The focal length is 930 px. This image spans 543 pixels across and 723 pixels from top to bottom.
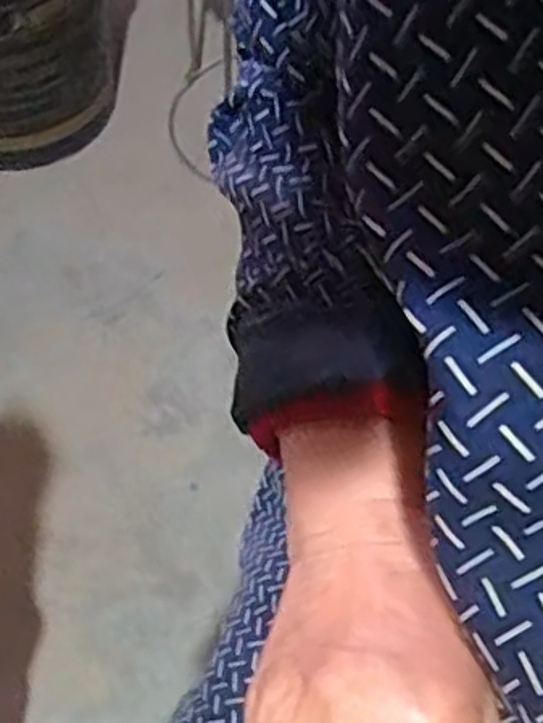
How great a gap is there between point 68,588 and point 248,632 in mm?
613

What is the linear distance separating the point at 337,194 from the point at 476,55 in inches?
5.55

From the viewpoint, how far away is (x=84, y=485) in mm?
1061

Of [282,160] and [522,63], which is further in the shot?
[282,160]

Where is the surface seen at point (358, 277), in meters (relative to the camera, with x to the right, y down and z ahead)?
(0.030, -0.029, 0.330)

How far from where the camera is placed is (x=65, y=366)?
1.151 m

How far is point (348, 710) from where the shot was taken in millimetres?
257

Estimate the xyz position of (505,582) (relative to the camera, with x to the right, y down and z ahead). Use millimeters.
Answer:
(51, 48, 208)

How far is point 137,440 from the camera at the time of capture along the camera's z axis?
43.31 inches

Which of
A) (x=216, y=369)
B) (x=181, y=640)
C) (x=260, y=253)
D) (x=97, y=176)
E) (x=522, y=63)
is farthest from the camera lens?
(x=97, y=176)

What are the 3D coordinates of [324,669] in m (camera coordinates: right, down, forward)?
(0.015, 0.087, 0.267)

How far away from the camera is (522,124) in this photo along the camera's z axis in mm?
206

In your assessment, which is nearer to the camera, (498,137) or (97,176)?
(498,137)

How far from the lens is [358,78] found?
0.740ft

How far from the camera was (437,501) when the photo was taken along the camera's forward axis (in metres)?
0.213

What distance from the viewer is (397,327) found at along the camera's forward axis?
0.320 meters

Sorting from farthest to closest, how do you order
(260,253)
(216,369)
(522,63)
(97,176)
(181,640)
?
(97,176)
(216,369)
(181,640)
(260,253)
(522,63)

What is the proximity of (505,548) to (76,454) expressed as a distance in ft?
3.026

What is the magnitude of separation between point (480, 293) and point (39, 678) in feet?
2.849

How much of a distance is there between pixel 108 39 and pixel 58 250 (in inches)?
14.40

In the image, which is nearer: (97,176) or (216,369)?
(216,369)

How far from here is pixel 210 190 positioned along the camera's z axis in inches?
54.02

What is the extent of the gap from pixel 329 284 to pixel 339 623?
11.9cm
